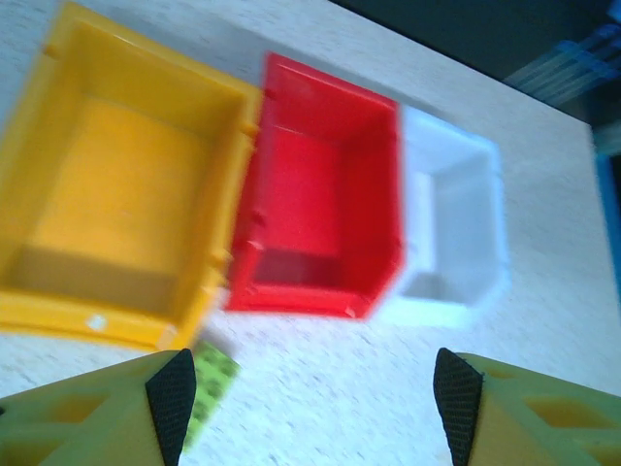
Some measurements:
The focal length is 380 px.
Query: The green brick at x=209, y=383 is how far from the camera? A rough figure will do.
Result: In this image, the depth of the green brick at x=209, y=383 is roughly 256 millimeters.
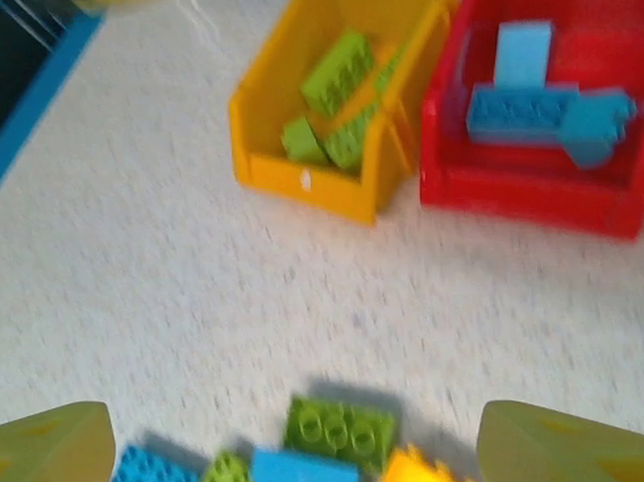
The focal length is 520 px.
Query: The green brick at x=340, y=429 is how far from the camera? A rough figure will do.
Result: In this image, the depth of the green brick at x=340, y=429 is roughly 301 millimeters.
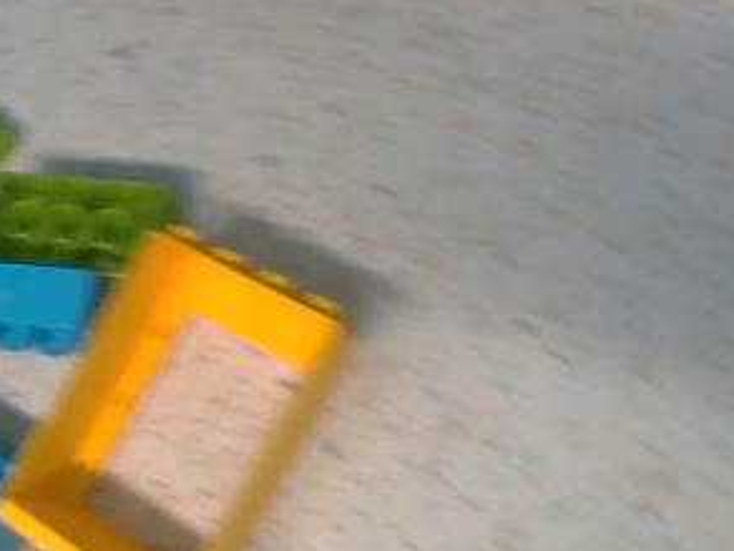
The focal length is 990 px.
Query: The table at x=599, y=154 is how far from the camera? A rough figure will do.
Result: In this image, the depth of the table at x=599, y=154 is roughly 299 millimeters.
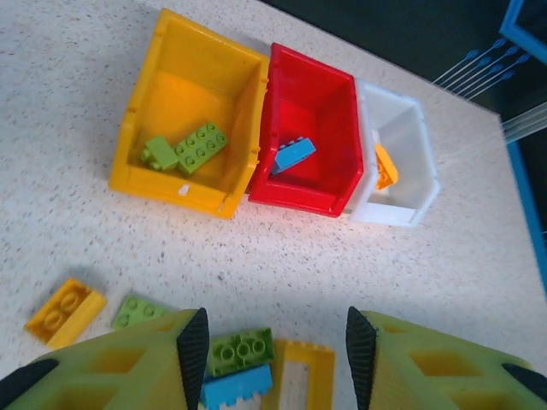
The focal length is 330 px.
Query: The bins at x=316, y=111 are how far from the camera? A rough figure will do.
Result: In this image, the depth of the bins at x=316, y=111 is roughly 477 millimeters.
